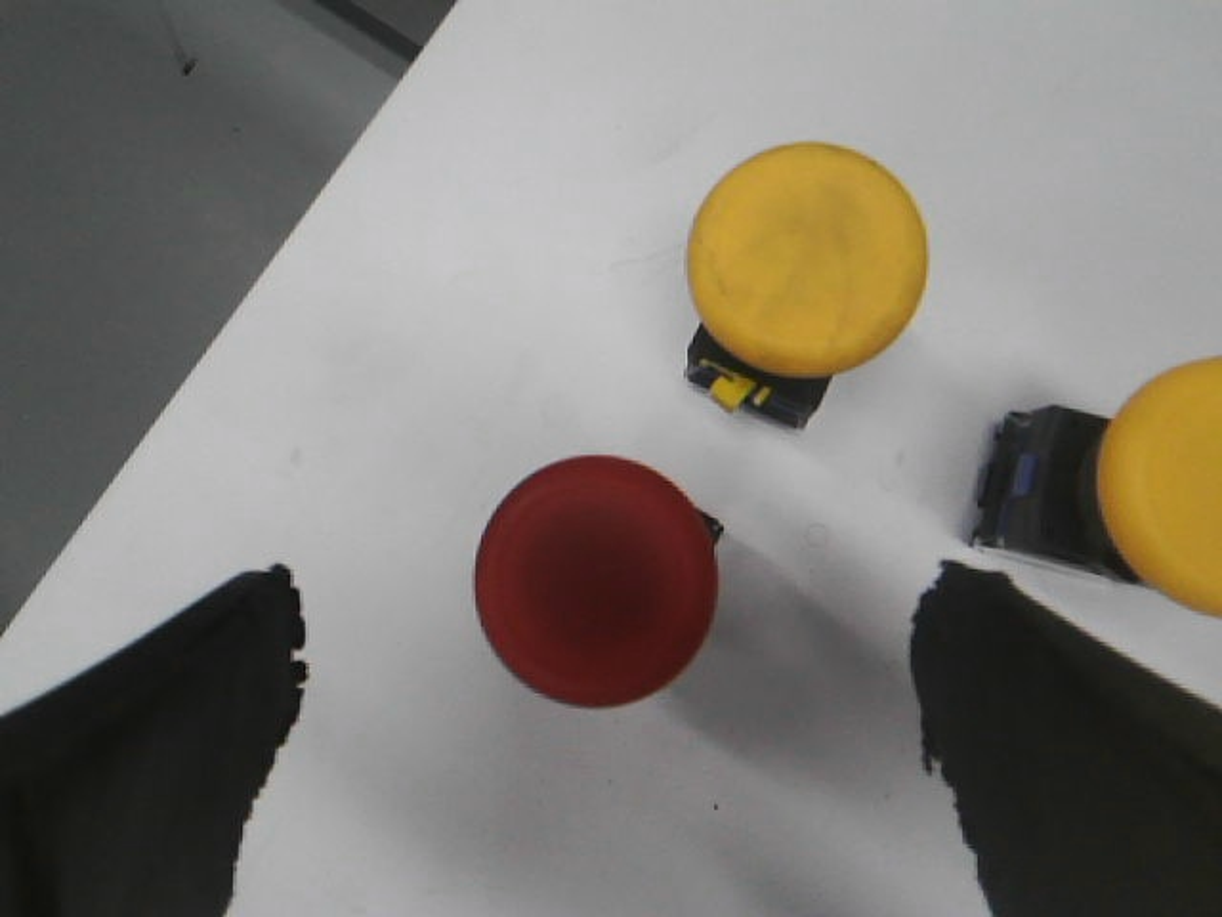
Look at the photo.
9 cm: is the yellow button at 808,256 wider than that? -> No.
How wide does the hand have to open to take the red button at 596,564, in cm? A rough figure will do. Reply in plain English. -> Looks like 4 cm.
